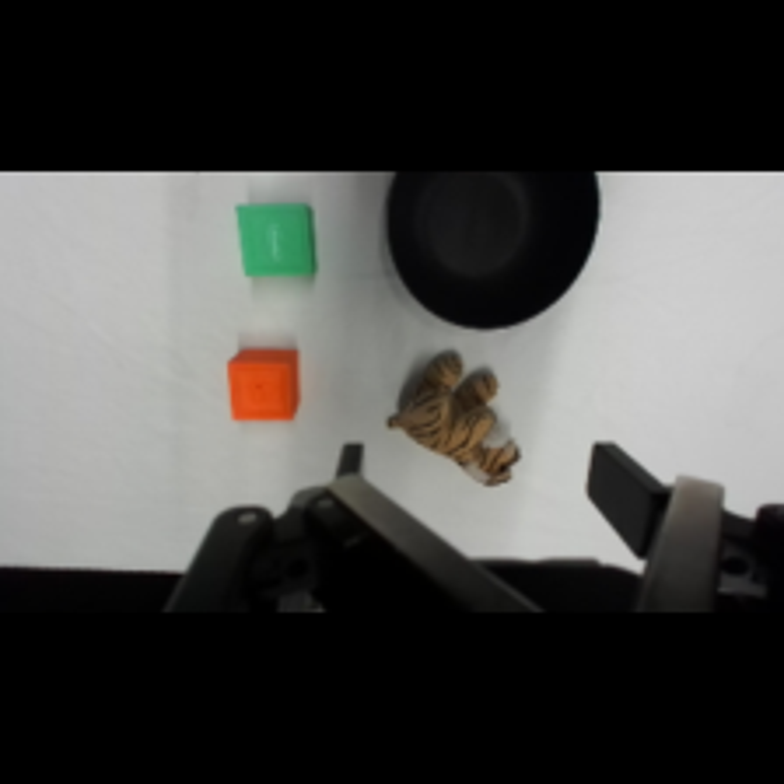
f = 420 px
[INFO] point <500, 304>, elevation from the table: 3.5 centimetres.
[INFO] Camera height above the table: 42.6 centimetres.
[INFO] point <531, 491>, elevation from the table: 0.0 centimetres.
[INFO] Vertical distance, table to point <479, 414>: 6.1 centimetres.
